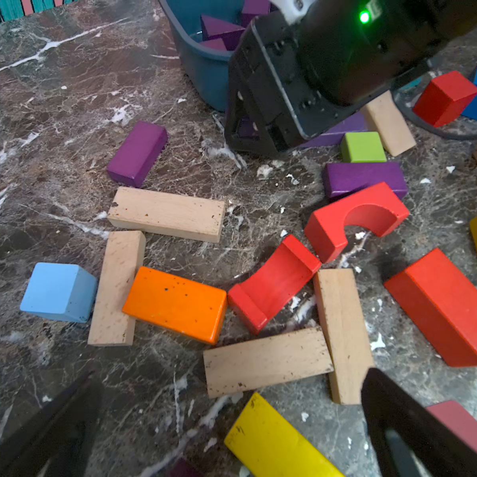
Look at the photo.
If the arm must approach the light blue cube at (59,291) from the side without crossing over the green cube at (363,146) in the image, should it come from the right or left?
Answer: Left
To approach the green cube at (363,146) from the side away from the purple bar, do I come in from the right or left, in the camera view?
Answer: Right
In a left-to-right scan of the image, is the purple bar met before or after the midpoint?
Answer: Before
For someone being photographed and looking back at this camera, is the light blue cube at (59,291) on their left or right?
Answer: Right
